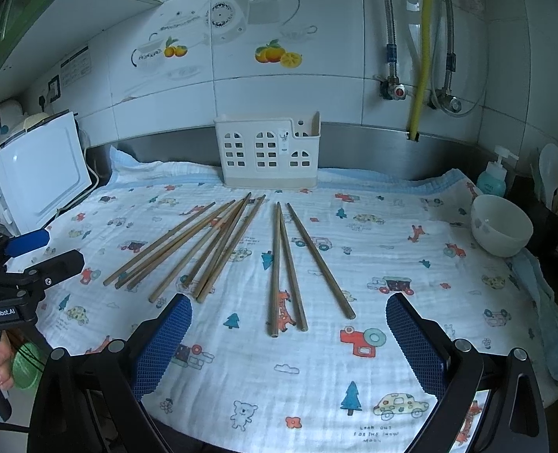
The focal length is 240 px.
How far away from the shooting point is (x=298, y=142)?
41.1cm

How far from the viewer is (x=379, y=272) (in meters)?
0.279

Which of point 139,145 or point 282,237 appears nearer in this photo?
point 282,237

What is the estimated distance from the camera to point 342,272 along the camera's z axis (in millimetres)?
284

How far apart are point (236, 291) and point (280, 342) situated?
0.082 m

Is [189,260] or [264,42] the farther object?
[264,42]

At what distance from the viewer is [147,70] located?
0.445 m

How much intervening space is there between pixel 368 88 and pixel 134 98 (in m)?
0.579

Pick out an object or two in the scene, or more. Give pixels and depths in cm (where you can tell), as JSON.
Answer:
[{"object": "yellow pipe", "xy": [425, 40]}, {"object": "grey steel backsplash", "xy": [386, 145], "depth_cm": 47.4}, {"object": "glossy white tiled wall", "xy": [287, 91], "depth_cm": 46.2}]

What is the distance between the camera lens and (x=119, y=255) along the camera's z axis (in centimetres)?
31.9

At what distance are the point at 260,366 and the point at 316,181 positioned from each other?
1.181 feet

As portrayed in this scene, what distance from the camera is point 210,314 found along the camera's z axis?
9.46 inches

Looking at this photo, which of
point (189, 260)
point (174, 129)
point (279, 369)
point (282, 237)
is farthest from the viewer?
point (174, 129)

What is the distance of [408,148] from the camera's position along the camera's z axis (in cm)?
46.8

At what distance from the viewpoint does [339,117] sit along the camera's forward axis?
1.580 ft

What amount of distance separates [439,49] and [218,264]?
0.592 metres

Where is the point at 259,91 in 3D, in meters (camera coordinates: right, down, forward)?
(-0.045, -0.296, 0.468)

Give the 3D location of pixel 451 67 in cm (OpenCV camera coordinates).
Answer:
(35.0, -33.0, 31.7)
